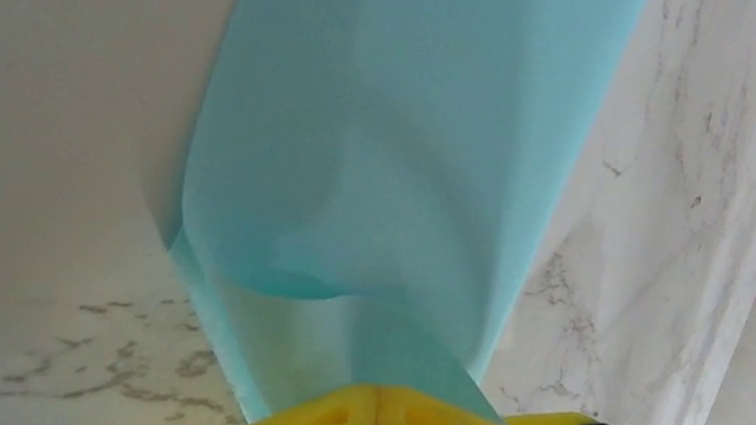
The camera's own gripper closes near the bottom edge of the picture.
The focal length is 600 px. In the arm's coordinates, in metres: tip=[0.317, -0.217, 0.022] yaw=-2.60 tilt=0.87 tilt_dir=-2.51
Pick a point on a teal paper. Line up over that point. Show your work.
Teal paper: at (431, 23)
Going straight down, the gripper lands at: (325, 386)
Offset right in the image ~ 0.025 m
Offset up in the image ~ 0.056 m
Image right, in the arm's axes = (cos(yaw), sin(yaw)) = (cos(-2.60), sin(-2.60)) = (-0.857, -0.516)
Image up, in the arm's axes = (-sin(yaw), cos(yaw)) = (0.516, -0.857)
Move = offset right * image right + offset up * image up = 0.025 * (-0.857, -0.516) + 0.056 * (0.516, -0.857) = (0.007, -0.061) m
Goal = tip + move = (0.317, -0.217) + (0.007, -0.061) = (0.324, -0.278) m
Distance to move = sqrt(0.007**2 + (-0.061)**2) = 0.061 m
Lined up before moving (within 0.02 m)? 0.061 >= 0.02, so no
